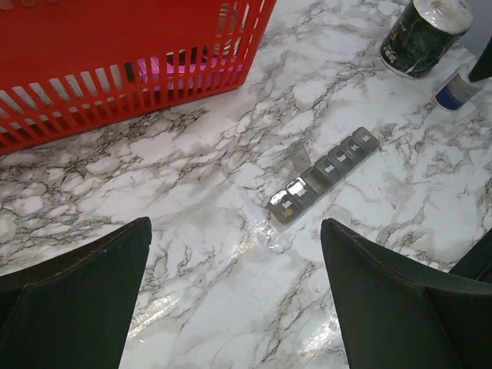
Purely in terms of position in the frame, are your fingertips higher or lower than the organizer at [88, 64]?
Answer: lower
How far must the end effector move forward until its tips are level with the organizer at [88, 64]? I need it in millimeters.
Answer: 209
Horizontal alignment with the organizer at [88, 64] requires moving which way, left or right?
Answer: left
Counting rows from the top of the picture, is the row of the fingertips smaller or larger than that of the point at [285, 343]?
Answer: smaller
